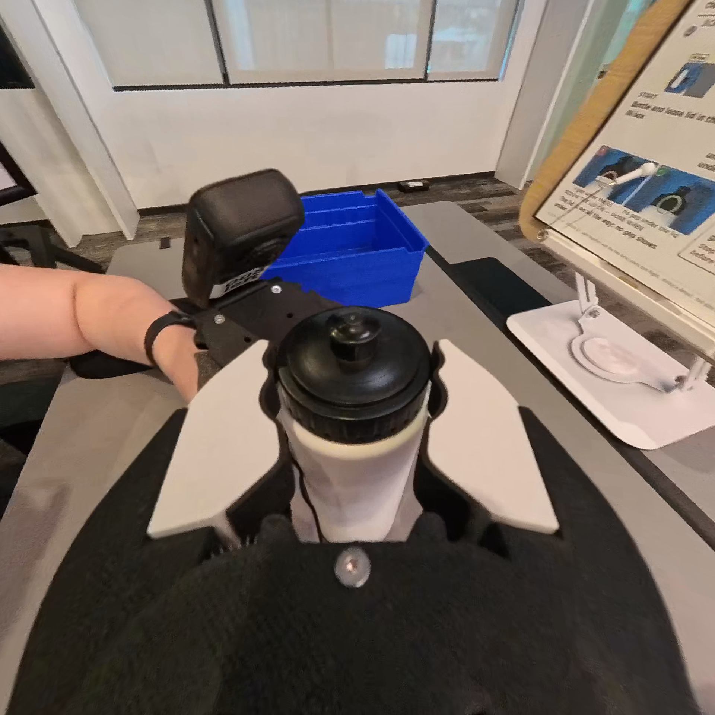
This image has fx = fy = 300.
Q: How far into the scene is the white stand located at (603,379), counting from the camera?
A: About 0.37 metres
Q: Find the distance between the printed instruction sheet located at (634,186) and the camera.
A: About 0.28 metres
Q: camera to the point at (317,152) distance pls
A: About 2.51 metres
